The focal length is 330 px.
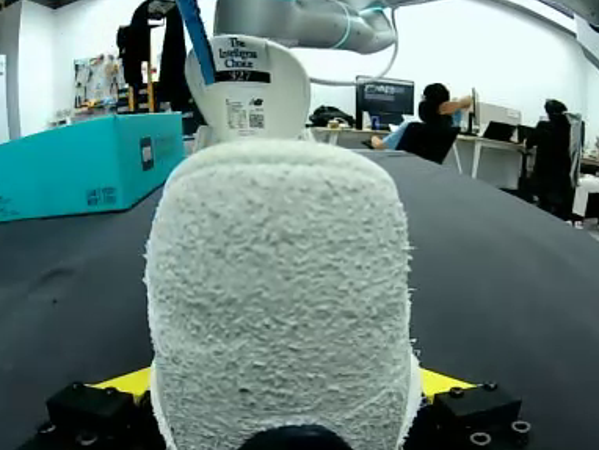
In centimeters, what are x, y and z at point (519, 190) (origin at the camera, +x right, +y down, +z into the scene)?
(227.3, -38.2, 286.6)

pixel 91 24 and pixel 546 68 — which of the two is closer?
pixel 91 24

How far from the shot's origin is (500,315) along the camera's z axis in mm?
196

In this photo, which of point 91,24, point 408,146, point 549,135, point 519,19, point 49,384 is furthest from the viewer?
point 519,19

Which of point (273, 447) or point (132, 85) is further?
point (132, 85)

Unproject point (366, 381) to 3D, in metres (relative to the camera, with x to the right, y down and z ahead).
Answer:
(0.013, 0.029, 0.056)

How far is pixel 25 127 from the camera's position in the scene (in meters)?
2.343

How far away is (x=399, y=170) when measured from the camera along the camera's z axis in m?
0.711

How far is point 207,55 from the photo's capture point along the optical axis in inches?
6.15

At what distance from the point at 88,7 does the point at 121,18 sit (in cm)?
50.8

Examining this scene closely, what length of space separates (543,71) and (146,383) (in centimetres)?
473.7

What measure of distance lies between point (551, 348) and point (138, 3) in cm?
383.0

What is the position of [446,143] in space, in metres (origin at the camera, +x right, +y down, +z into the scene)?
(1.015, -0.571, 2.093)

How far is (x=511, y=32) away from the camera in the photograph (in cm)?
284.9

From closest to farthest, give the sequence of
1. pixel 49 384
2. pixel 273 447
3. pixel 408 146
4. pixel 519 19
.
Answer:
pixel 273 447 < pixel 49 384 < pixel 408 146 < pixel 519 19

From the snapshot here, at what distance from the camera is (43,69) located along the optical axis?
246.0 centimetres

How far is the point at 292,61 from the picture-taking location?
0.156 m

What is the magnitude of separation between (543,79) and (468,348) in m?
4.576

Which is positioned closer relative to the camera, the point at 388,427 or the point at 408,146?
the point at 388,427

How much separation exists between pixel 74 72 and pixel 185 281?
3937 millimetres

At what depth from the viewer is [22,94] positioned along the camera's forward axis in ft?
7.276

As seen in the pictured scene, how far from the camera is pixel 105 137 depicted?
395 millimetres

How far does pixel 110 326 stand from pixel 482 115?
12.245 feet
